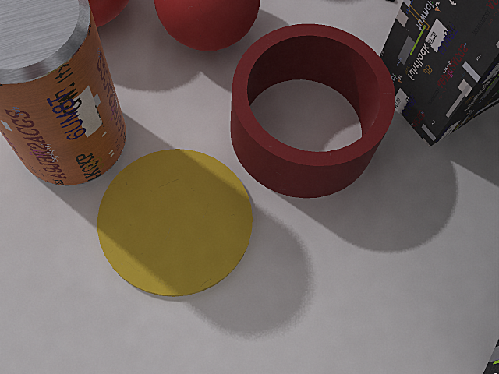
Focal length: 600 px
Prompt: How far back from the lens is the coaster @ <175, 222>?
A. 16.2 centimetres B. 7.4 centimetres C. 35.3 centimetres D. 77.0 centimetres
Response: C.

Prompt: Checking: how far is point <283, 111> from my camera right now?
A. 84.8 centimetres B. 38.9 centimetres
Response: B.

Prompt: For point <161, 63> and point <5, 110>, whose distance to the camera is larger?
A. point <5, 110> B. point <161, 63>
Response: B.

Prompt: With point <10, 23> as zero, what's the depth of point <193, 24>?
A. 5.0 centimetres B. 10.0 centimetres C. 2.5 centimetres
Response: B.

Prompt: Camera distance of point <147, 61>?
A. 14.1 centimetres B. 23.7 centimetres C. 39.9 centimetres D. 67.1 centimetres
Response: C.

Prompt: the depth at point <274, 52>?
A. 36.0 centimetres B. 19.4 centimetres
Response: A.

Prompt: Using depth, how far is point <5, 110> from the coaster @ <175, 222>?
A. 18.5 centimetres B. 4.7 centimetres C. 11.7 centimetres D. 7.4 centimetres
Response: C.

